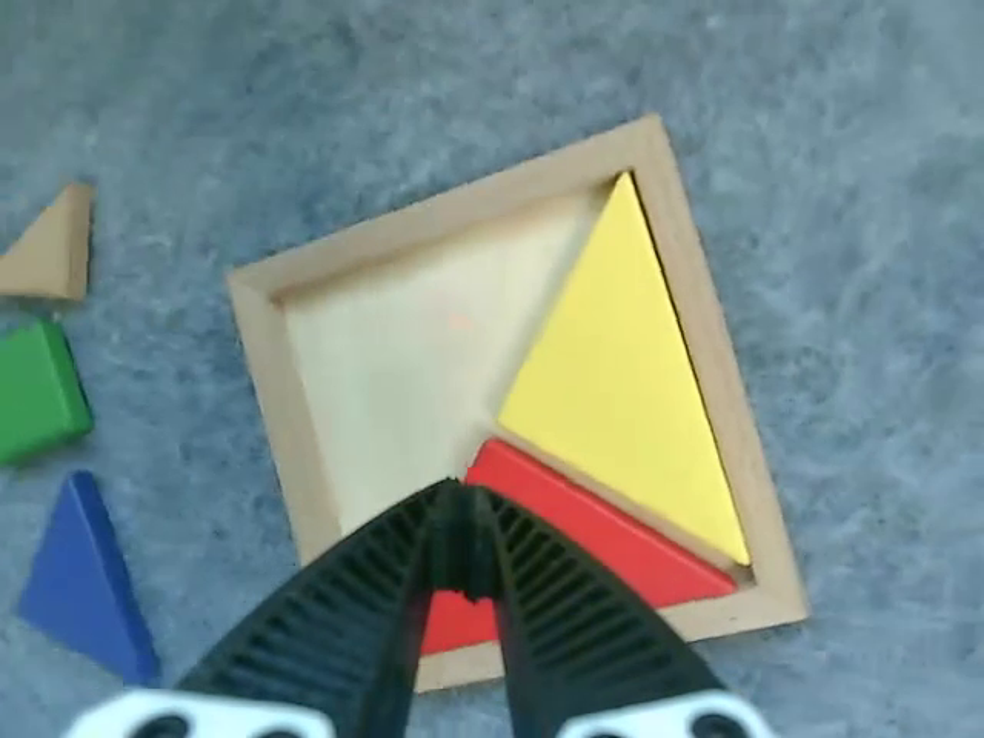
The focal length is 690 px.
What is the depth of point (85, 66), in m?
0.209
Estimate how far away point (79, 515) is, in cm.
19.9
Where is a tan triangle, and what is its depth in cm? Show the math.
Position in the image: (49, 249)
Edges: (18, 239), (90, 242)
Apparent span = √((90 − 18)² + (242 − 239)²) = 72 px
Physical span ≈ 2.0 cm
Depth = focal length × physical span ÷ apparent span = 690 × 2.0 ÷ 72 = 19.2 cm
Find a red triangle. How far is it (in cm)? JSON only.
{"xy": [615, 532], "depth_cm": 16.6}
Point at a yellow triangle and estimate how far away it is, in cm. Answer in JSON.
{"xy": [621, 383], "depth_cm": 16.6}
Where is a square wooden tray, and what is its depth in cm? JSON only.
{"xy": [260, 288], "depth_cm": 18.9}
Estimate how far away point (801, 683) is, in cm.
16.6
